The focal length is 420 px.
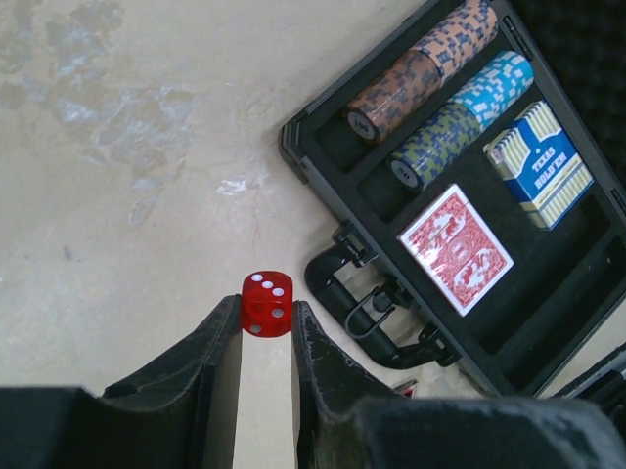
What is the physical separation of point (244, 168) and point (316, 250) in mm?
96

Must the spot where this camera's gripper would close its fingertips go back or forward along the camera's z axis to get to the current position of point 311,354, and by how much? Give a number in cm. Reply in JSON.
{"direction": "back", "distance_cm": 5.7}

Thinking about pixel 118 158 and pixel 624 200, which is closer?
pixel 118 158

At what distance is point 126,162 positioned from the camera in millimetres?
325

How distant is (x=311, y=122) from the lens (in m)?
0.316

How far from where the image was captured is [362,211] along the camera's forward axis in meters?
0.331

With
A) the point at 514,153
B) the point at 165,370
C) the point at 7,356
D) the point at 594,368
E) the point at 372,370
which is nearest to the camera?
the point at 165,370

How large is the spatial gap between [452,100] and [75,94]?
0.294 metres

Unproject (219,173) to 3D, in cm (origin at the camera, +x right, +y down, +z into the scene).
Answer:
(-7.8, -5.1, 34.8)

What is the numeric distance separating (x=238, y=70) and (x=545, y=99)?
26.5 cm

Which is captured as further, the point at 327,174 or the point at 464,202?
the point at 464,202

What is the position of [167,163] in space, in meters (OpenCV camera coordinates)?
(-0.118, -0.057, 0.334)

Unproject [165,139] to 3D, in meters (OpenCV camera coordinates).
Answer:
(-0.119, -0.077, 0.333)

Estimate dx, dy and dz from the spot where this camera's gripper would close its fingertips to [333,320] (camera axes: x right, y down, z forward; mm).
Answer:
(33, 53, 237)

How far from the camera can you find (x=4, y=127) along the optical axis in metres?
0.298

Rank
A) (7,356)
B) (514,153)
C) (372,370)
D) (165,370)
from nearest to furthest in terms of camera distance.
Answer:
(165,370) → (7,356) → (514,153) → (372,370)

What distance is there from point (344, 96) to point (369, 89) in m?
0.019

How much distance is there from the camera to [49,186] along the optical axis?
0.309 meters

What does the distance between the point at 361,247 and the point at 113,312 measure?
0.675 ft

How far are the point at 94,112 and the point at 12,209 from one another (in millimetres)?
96

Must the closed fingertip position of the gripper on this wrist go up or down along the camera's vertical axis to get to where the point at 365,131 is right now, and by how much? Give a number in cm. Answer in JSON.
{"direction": "up", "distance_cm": 10.5}

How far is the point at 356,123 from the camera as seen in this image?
0.332m

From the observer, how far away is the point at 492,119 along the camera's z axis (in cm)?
34.7

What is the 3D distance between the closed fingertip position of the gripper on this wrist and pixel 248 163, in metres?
0.227

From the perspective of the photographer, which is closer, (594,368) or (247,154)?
(247,154)

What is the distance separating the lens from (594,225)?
0.420 meters

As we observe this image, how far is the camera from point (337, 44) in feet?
1.214
